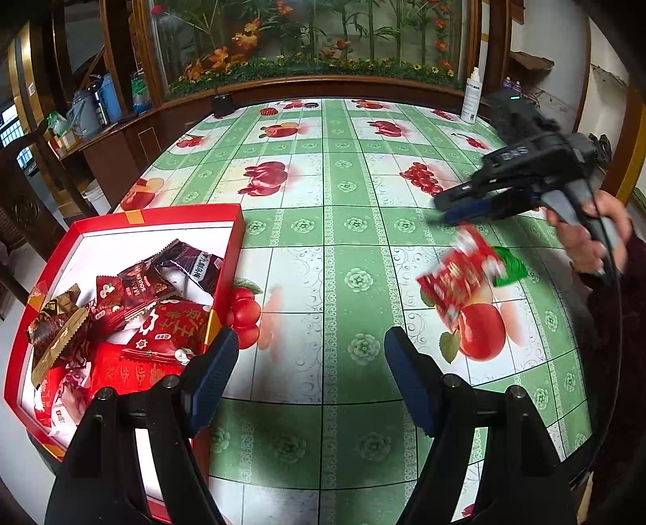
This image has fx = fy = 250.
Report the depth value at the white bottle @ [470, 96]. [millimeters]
Roughly 447 millimeters.
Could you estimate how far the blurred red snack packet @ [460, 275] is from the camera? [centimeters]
19.2 centimeters, roughly.
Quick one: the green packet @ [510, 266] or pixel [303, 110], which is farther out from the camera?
Pixel [303, 110] sits farther back.
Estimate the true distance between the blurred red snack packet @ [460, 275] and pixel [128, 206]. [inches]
~16.7 inches
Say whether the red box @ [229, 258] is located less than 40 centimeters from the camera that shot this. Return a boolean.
true
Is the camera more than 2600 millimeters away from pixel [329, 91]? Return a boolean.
false
